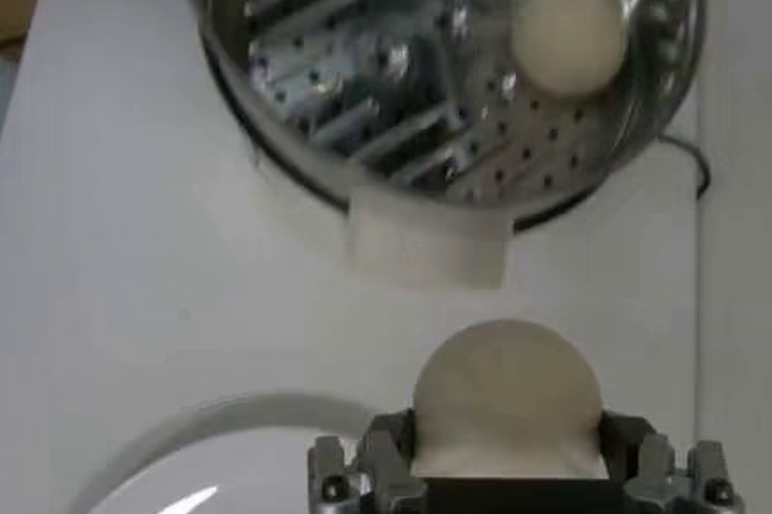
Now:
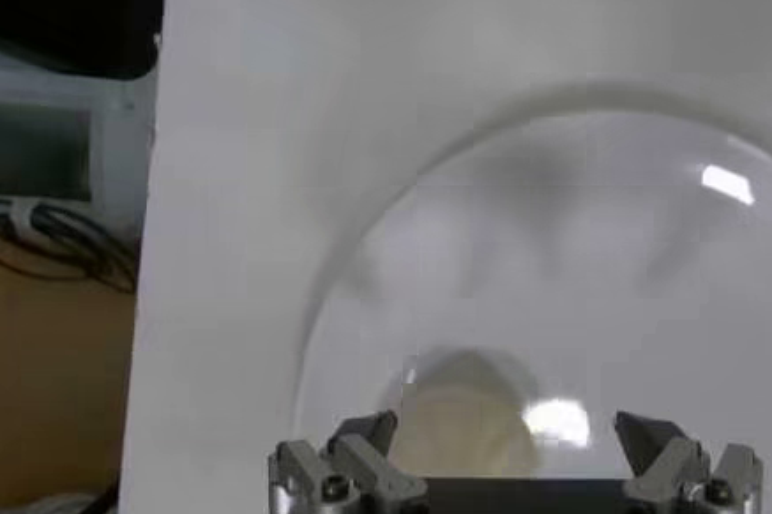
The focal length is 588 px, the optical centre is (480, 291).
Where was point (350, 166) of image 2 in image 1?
[81, 452]
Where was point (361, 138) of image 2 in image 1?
[93, 430]
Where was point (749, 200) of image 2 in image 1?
hidden
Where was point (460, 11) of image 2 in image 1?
[180, 335]
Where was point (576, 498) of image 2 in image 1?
on the gripper
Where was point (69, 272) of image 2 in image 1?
out of view
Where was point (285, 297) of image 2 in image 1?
out of view
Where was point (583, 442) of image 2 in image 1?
out of view
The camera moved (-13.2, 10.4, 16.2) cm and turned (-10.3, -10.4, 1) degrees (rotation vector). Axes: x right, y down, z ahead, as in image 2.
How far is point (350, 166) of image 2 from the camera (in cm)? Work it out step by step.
Same point in image 1: (81, 452)
Lens distortion: small
Without the rotation = (81, 452) rotated by (10.3, 10.4, -1) degrees = (232, 338)
Shift in y = 338 - 166 = 172 px
Pixels from centre = 338 - 291 = 47 px
Depth = (focal length * move down - pixels from centre * move ahead) / shift = (588 * 10.4 - 47 * 16.2) / 172 = (6115.2 - 761.4) / 172 = 5353.8 / 172 = 31.1 cm
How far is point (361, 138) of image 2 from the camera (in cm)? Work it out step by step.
Same point in image 1: (93, 430)
Lens distortion: small
Without the rotation = (93, 430) rotated by (10.3, 10.4, -1) degrees = (240, 319)
Shift in y = 319 - 138 = 181 px
Pixels from centre = 319 - 291 = 28 px
Depth = (focal length * move down - pixels from centre * move ahead) / shift = (588 * 10.4 - 28 * 16.2) / 181 = (6115.2 - 453.6) / 181 = 5661.6 / 181 = 31.3 cm
